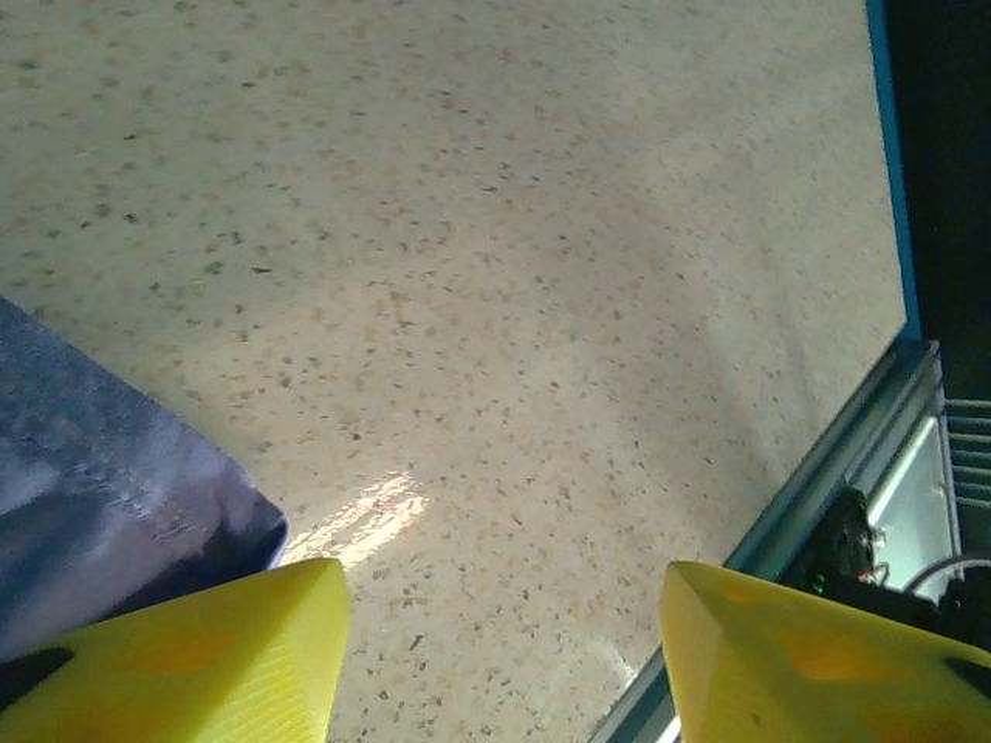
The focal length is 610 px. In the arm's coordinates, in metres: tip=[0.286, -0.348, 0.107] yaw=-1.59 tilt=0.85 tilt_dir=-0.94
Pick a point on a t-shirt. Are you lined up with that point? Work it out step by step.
T-shirt: pixel (109, 496)
Going straight down, the gripper lands at: (277, 496)
Offset right in the image ≈ -0.039 m
Offset up in the image ≈ 0.005 m
Image right, in the arm's axes = (cos(yaw), sin(yaw)) = (cos(-1.59), sin(-1.59)) = (-0.019, -1.000)
Image up, in the arm's axes = (-sin(yaw), cos(yaw)) = (1.000, -0.019)
Move = offset right × image right + offset up × image up = -0.039 × (-0.019, -1.000) + 0.005 × (1.000, -0.019) = (0.006, 0.039) m
Target = tip + move = (0.286, -0.348) + (0.006, 0.039) = (0.292, -0.309) m
Length of the move = √(0.006² + 0.039²) = 0.039 m
Lined up (within 0.02 m)? 0.039 ≥ 0.02, so no
